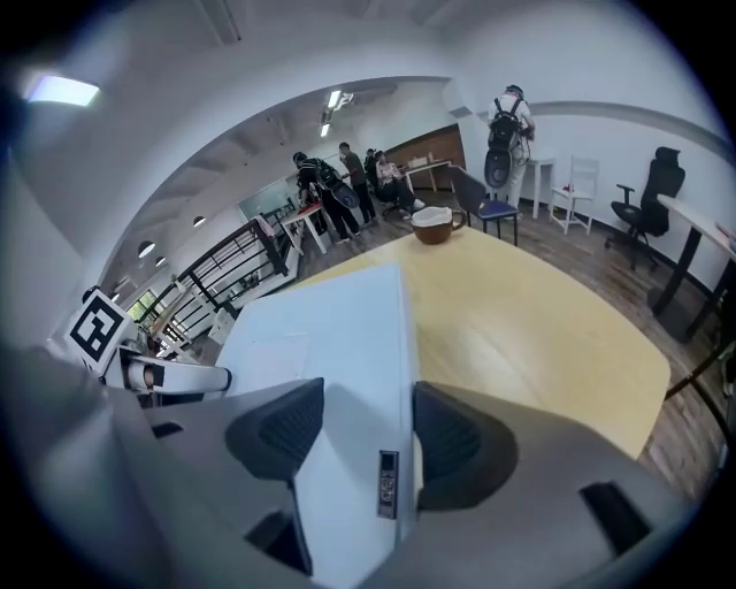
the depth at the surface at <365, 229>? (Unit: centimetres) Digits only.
324.9
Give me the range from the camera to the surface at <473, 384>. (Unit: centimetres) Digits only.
18.2
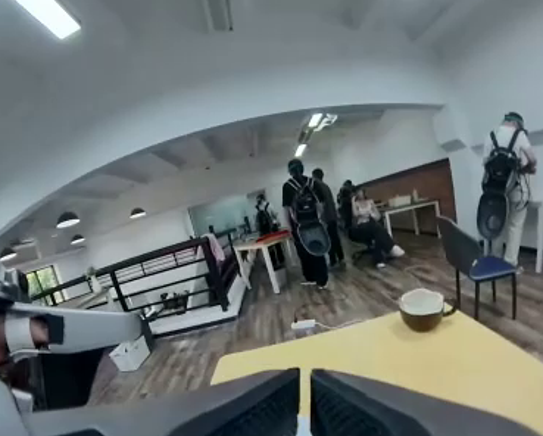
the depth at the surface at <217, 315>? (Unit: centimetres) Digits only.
257.3
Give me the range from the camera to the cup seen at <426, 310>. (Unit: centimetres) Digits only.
40.2
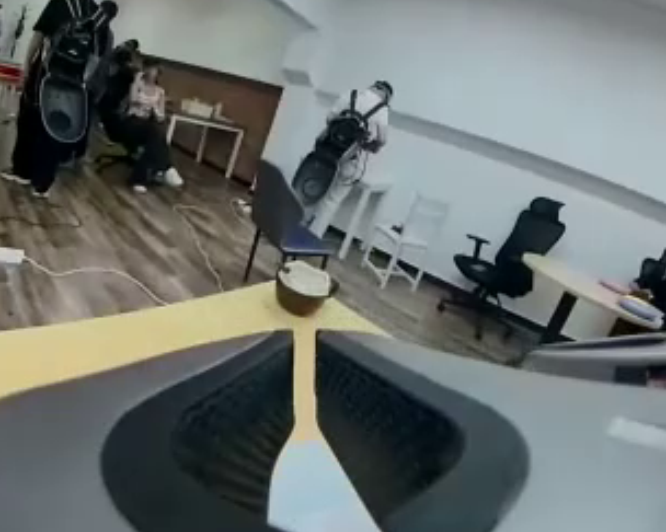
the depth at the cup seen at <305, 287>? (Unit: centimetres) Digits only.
61.5
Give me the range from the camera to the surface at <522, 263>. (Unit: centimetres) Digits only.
254.2
